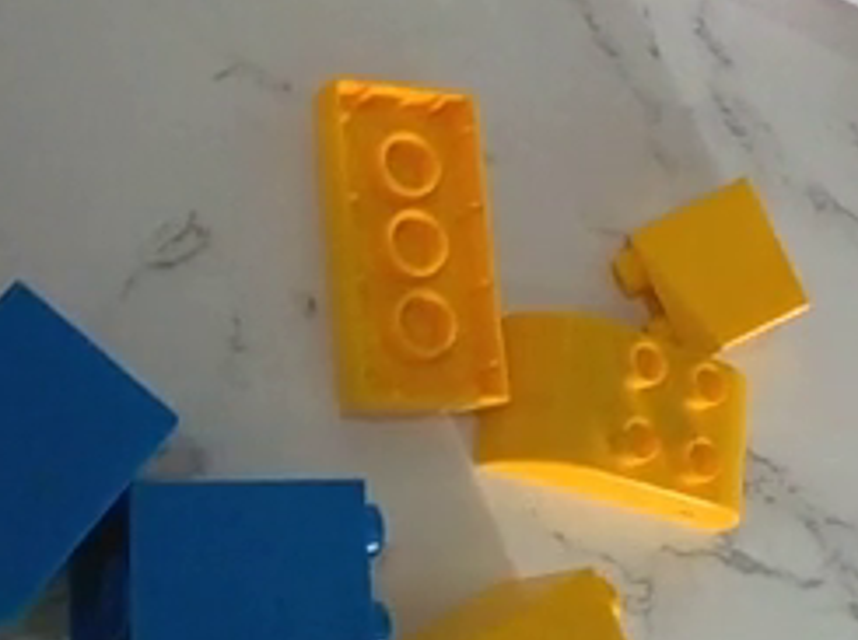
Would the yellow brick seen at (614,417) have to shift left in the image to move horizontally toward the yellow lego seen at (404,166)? yes
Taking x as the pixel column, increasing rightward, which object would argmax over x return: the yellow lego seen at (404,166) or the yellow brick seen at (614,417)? the yellow brick
